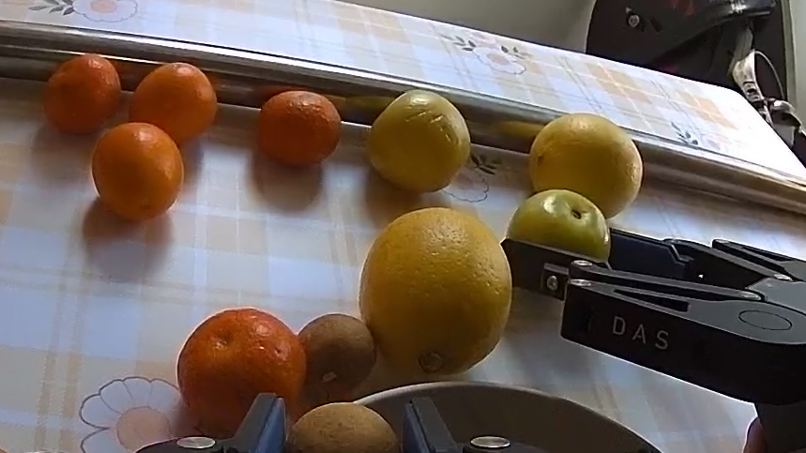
Which side of the tangerine @ 136,159 do I nudge, left or right, so it ends up closer to the middle of the image?
Answer:
Left.
The tangerine @ 136,159 sits toward which compass direction, east or west, if this photo was taken with the camera level and looking south?
Answer:
East.
